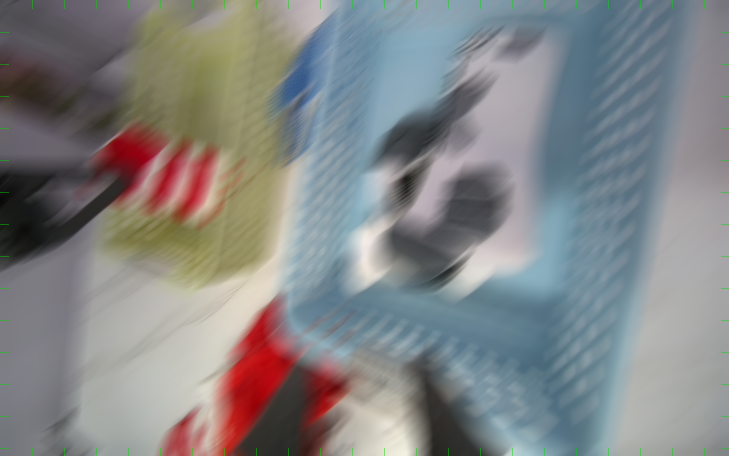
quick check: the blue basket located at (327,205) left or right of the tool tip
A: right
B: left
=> B
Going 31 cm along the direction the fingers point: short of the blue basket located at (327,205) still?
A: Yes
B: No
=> B
